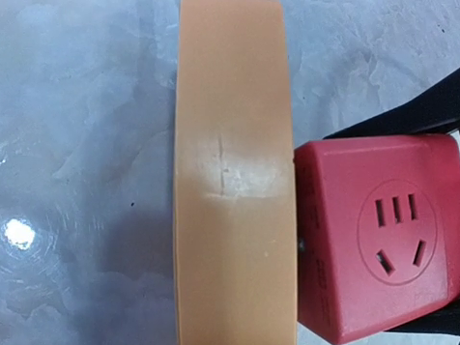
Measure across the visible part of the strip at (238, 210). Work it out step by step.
True span ≈ 3.0 cm
Edges: (175, 210), (295, 210)
Span in pixels = 295 - 175 = 120 px
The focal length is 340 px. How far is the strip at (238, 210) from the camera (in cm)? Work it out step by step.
Depth = focal length · true span / span in pixels = 340 · 3.0 / 120 = 8.5 cm
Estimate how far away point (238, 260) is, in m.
0.082
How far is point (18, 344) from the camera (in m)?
0.103
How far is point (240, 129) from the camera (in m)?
0.086
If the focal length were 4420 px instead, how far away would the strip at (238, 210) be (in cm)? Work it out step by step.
Depth = focal length · true span / span in pixels = 4420 · 3.0 / 120 = 110.5 cm
